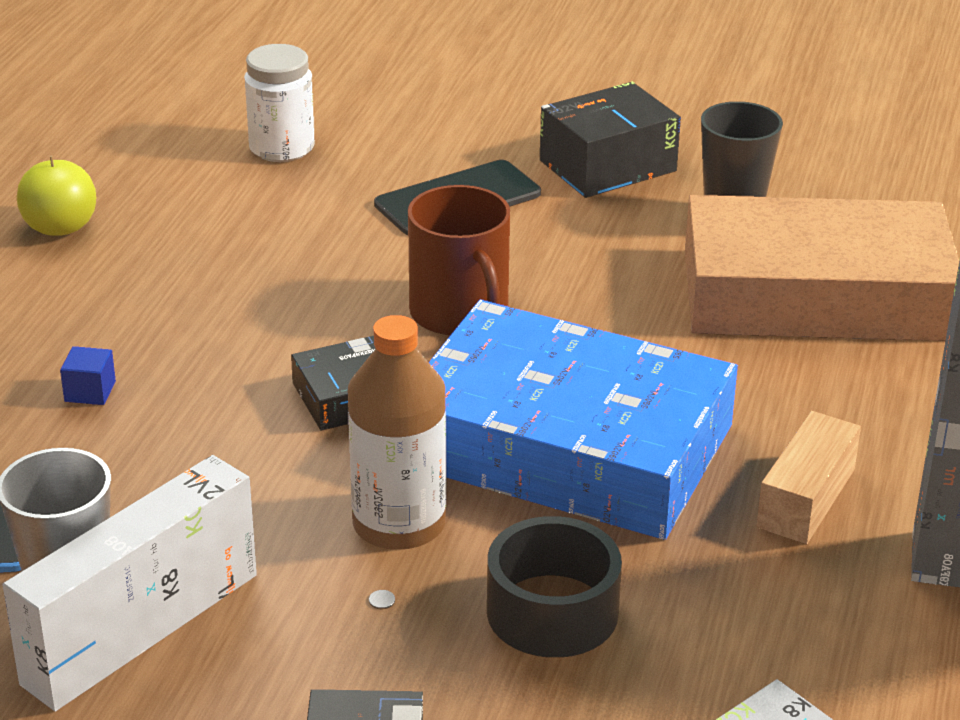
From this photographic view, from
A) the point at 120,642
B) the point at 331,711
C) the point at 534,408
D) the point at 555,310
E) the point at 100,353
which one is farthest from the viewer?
the point at 555,310

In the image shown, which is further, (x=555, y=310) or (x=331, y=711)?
(x=555, y=310)

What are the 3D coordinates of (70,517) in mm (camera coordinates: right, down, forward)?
(-267, 103, 1316)

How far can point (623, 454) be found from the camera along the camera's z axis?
1449 millimetres

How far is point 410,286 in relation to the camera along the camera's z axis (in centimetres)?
168.2

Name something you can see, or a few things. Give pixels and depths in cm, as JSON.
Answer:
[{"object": "cup", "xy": [739, 148], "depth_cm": 174.6}, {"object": "box", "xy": [130, 581], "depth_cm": 132.1}]

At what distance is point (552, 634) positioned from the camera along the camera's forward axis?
1.349 m

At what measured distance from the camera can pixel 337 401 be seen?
5.104 ft

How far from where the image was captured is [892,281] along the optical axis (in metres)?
1.642

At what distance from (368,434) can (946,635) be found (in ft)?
1.379

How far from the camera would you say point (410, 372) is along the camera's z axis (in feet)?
4.542

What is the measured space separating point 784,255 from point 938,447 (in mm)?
351

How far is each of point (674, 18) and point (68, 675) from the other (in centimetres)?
113.9

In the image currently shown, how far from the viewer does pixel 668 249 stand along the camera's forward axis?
1788 mm

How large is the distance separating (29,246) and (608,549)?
2.203 feet

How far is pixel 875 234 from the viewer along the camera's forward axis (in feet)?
5.580

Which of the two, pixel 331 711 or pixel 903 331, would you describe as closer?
pixel 331 711

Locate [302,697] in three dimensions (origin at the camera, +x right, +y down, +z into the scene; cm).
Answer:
(-11.7, 22.2, 132.8)
